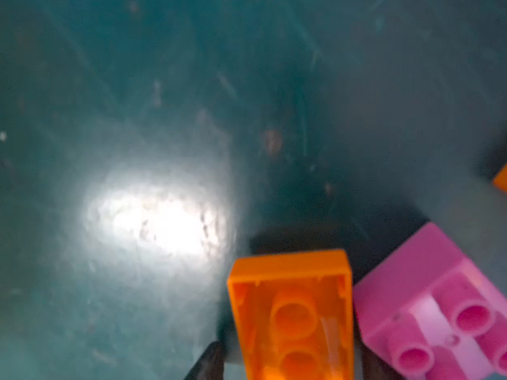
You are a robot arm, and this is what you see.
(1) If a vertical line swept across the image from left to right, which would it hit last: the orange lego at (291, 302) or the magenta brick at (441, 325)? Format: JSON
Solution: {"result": "the magenta brick"}
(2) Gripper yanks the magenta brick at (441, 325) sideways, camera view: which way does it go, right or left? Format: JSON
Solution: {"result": "left"}
